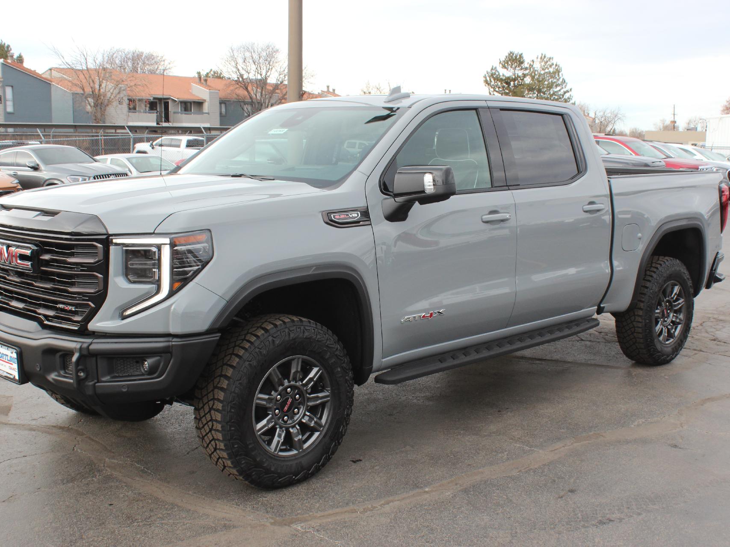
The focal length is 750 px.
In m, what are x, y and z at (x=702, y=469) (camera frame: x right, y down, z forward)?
(1.84, 1.07, 4.09)

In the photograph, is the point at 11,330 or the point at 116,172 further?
the point at 116,172

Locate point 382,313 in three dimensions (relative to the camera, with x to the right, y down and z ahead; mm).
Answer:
(93, 215, 4055)

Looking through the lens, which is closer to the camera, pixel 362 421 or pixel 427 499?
pixel 427 499

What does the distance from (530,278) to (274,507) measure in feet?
7.30

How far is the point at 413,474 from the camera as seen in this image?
402 cm

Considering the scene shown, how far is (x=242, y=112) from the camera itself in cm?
7865

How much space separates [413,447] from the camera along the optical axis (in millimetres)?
4403

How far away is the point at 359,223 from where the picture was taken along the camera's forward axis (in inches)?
155

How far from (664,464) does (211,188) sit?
2.89 meters

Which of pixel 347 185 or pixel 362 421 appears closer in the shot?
pixel 347 185

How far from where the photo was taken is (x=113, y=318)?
332cm

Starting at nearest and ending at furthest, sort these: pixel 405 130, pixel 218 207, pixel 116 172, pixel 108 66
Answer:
pixel 218 207, pixel 405 130, pixel 116 172, pixel 108 66

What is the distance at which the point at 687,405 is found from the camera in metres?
5.16

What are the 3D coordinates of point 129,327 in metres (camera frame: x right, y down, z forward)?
(-1.04, 0.24, 3.29)

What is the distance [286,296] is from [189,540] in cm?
135

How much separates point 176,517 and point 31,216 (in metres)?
1.60

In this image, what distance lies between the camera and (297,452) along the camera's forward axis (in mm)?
3839

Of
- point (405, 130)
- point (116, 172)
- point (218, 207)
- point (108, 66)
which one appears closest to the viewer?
point (218, 207)

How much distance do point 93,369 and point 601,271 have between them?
3559 mm

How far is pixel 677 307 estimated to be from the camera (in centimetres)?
611

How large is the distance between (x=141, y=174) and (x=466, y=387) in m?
2.79

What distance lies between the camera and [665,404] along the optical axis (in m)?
5.18
